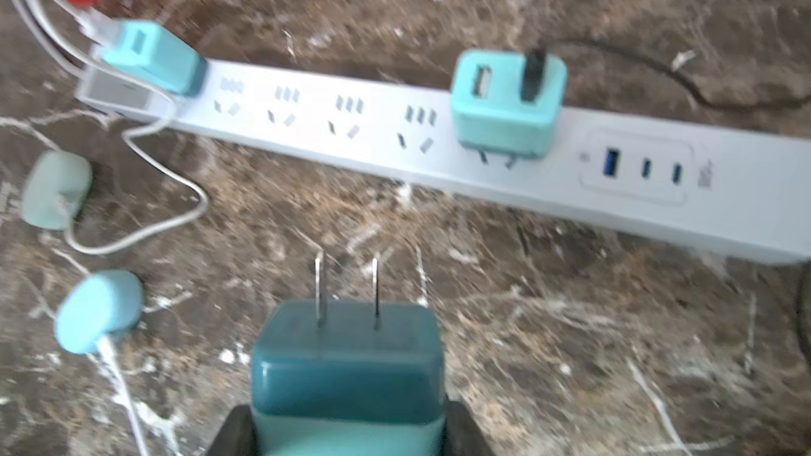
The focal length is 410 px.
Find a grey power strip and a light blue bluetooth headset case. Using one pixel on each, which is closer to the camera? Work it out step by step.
Grey power strip: at (398, 133), depth ≈ 21.7 cm
Light blue bluetooth headset case: at (97, 308), depth ≈ 27.2 cm
Comparison: 21.7 < 27.2
Closer: grey power strip
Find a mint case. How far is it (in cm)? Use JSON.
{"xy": [57, 196], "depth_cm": 30.9}
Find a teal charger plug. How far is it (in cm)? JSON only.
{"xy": [348, 419], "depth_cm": 8.3}
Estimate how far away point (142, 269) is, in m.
0.299
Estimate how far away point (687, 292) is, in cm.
18.7
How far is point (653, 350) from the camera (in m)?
0.187
